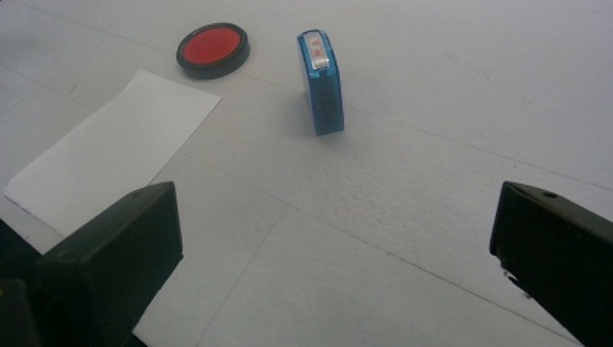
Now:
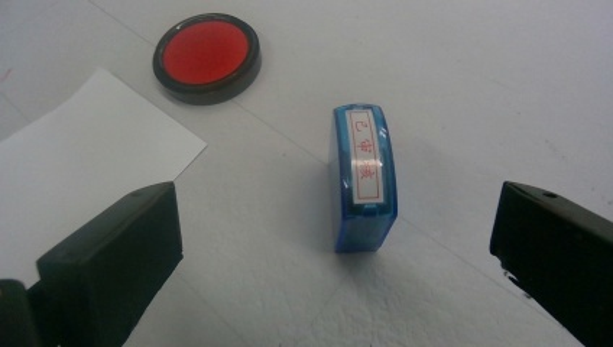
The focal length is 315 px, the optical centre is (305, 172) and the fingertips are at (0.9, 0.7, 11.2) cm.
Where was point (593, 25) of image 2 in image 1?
out of view
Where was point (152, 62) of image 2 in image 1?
[176, 57]
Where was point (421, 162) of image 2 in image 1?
[365, 79]
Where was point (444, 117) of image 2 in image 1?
[376, 53]
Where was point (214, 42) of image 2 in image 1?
[217, 39]
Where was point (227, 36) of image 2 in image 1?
[225, 34]
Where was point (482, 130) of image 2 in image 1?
[402, 56]
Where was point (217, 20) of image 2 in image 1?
[218, 27]
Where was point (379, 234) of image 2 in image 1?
[336, 97]
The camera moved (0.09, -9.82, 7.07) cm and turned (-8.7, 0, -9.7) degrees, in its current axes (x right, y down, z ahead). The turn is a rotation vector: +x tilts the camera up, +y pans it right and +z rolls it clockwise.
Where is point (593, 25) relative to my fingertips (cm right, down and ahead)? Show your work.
Same point in image 1: out of view, so can't triangulate
Estimated depth ≈ 20.6 cm
Right of the camera = (x − centre x) × depth / focal length = (593 − 305) × 20.6 / 315 = 18.8 cm
Down from the camera = (y − centre y) × depth / focal length = (25 − 172) × 20.6 / 315 = -9.6 cm
Offset = (right, down, depth) − fingertips = (18.8, -9.6, 20.6) − (0.9, 0.7, 11.2) = (17.9, -10.3, 9.4) cm
Between the fingers? no
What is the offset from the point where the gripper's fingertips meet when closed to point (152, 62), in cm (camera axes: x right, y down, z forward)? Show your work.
Same point in image 1: (176, 57)
Lens distortion: small
With the camera's turn undone = (176, 57) rotated by (8.7, 0, 9.7) degrees = (193, -23)
Disparity in y = -23 − 62 = -85 px
Pixels from centre = -23 − 172 = -195 px
Depth = (focal length × move down − pixels from centre × move ahead) / disparity = (315 × (-9.82) − (-195) × 7.07) / (-85) = (-3093.3 − (-1378.65)) / (-85) = -1714.65 / (-85) = 20.2 cm
Right of the camera ≈ -9.9 cm
Down from the camera ≈ -7.1 cm
Offset = (right, down, depth) − fingertips = (-9.9, -7.1, 20.2) − (0.9, 0.7, 11.2) = (-10.8, -7.8, 9.0) cm
Between the fingers? no
